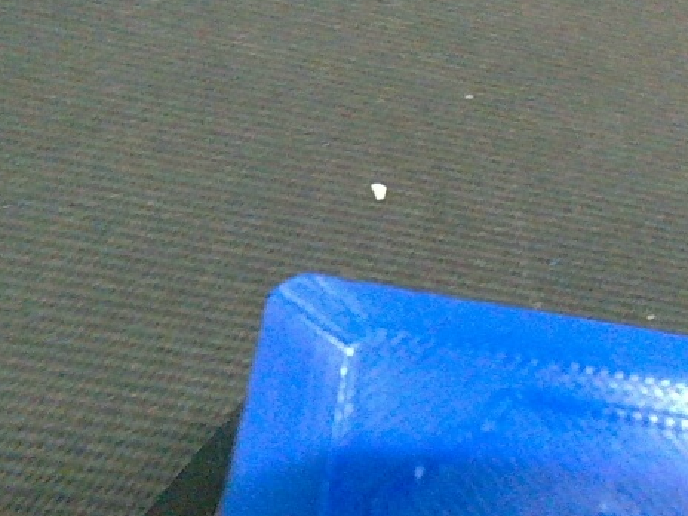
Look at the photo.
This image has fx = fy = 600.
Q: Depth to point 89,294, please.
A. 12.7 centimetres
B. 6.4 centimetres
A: A
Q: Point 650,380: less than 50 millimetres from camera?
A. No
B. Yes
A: A
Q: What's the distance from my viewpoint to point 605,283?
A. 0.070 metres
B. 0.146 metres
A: B
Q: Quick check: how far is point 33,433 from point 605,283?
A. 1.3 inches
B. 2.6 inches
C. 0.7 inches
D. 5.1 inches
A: D
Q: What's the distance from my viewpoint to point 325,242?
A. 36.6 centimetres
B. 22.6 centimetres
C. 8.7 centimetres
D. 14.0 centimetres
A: D
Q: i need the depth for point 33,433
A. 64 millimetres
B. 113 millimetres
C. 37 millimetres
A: B
